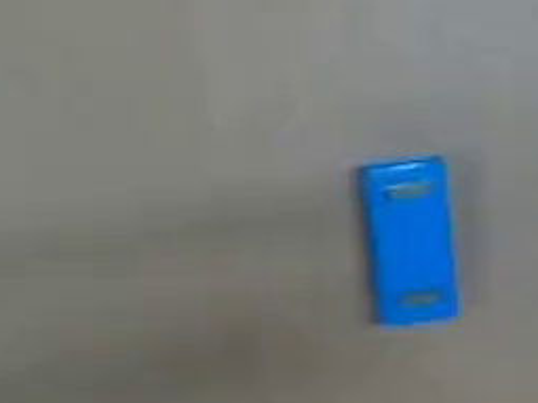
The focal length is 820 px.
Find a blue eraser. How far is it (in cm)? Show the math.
Position in the image: (406, 201)
Endpoints: (401, 161), (417, 321)
Span in the image = √((417 − 401)² + (321 − 161)²) = 161 px
Actual span ≈ 10.5 cm
Depth = focal length × actual span / span in the image = 820 × 10.5 / 161 = 53.5 cm
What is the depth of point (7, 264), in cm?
57.2
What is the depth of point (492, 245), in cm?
56.1
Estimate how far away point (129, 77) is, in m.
0.55
